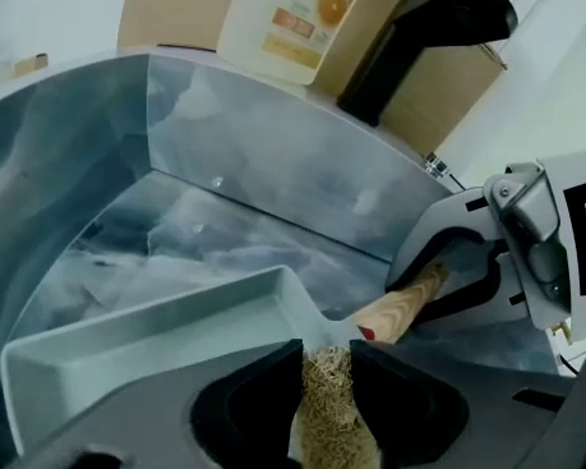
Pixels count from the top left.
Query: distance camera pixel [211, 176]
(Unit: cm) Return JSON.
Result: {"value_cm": 20.8}
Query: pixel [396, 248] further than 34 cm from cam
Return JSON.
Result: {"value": false}
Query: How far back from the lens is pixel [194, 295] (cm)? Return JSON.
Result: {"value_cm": 11.2}
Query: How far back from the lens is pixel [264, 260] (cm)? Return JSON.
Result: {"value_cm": 19.0}
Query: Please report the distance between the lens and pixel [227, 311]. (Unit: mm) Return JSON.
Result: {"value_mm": 139}
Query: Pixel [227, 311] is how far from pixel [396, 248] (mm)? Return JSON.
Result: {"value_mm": 207}
